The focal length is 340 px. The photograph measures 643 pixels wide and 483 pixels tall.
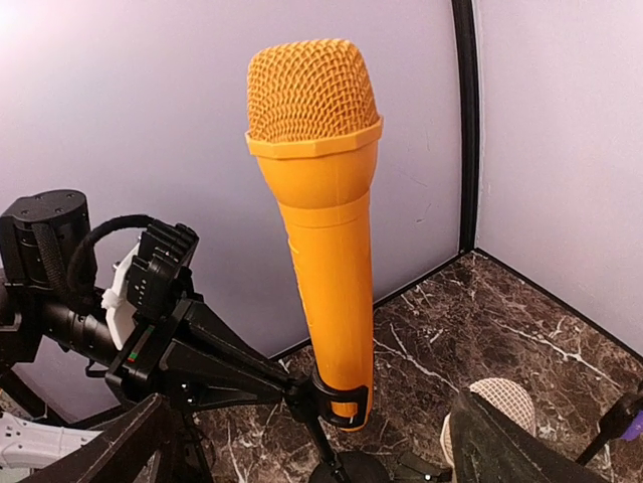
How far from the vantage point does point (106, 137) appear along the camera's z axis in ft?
1.262

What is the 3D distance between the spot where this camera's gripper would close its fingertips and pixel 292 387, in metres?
0.123

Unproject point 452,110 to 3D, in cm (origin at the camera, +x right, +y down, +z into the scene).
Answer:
(28.4, -26.7, 62.5)

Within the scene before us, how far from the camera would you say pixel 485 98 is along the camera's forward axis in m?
0.591

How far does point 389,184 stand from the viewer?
62.8 centimetres

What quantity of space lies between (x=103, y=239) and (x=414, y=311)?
0.563 m

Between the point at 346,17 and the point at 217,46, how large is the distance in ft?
0.672

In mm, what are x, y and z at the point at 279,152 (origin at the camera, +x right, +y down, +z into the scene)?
(-11, -29, 109)

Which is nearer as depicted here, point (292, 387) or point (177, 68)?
point (292, 387)

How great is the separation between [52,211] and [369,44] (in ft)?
1.654

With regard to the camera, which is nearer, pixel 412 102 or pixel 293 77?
pixel 293 77

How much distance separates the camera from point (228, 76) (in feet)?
1.394

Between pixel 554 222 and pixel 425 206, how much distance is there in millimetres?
274

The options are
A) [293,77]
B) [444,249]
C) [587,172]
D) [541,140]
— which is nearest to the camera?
[293,77]

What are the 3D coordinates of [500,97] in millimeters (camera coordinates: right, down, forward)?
(363, -279, 556)

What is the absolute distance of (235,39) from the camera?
404 millimetres

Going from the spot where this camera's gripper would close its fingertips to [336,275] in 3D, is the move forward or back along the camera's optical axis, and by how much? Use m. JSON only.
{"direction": "forward", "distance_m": 0.045}

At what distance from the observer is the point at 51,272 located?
181mm

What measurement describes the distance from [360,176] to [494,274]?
2.253 ft

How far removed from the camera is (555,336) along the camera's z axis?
1.673 ft

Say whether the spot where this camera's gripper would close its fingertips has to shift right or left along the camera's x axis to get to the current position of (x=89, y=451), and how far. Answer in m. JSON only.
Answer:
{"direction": "left", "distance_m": 0.052}

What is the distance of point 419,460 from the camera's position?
0.407 meters

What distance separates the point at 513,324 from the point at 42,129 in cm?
82.1

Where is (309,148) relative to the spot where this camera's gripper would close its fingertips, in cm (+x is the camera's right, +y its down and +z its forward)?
(-0.1, -8.2, 1.3)

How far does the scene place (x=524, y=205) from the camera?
0.609 m

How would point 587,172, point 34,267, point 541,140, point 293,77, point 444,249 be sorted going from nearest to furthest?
1. point 293,77
2. point 34,267
3. point 587,172
4. point 541,140
5. point 444,249

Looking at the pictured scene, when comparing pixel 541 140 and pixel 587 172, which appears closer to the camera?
pixel 587 172
